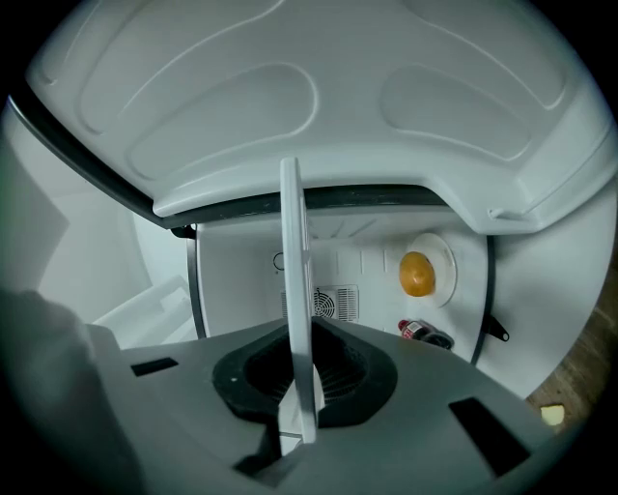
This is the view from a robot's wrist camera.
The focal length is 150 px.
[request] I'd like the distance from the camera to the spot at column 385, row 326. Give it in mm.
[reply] 304 mm or so.
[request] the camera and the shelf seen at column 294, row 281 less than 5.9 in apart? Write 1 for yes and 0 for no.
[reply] 1
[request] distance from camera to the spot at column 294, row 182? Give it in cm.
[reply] I'd say 8 cm.
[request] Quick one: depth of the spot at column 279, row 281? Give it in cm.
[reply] It's about 34 cm away.
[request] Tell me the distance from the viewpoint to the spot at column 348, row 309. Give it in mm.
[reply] 324 mm from the camera.
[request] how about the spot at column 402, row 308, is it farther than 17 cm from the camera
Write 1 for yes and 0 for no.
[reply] 1
